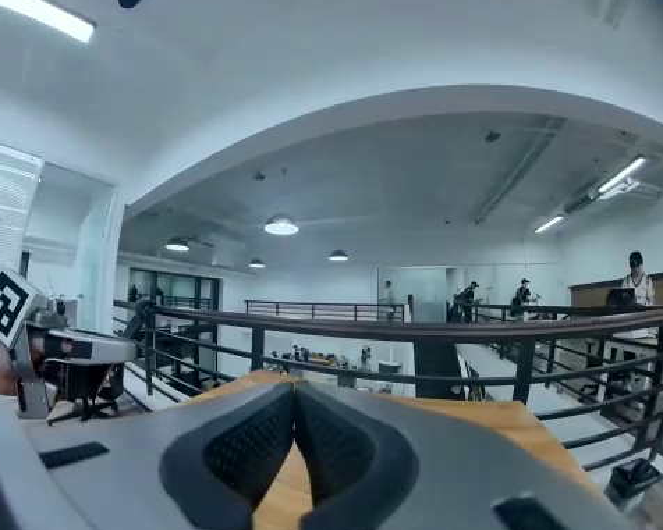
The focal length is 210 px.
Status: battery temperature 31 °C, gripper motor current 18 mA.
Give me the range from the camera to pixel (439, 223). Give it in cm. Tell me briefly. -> Looks like 566 cm.
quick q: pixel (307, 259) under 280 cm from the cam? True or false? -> False.
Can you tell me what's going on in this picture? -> A gripper with dark fingers is held over a wooden surface on an upper level, overlooking a bright white workspace where a few people stand in the background.
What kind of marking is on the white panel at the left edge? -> It has a bold black-and-white square pattern, like a printed visual marker.
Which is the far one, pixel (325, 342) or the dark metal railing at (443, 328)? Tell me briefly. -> Farther: pixel (325, 342)
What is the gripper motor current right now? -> 18 mA
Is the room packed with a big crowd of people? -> No, only a few people are visible in the background.
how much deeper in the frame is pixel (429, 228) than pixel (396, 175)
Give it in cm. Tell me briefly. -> 185 cm, approximately.
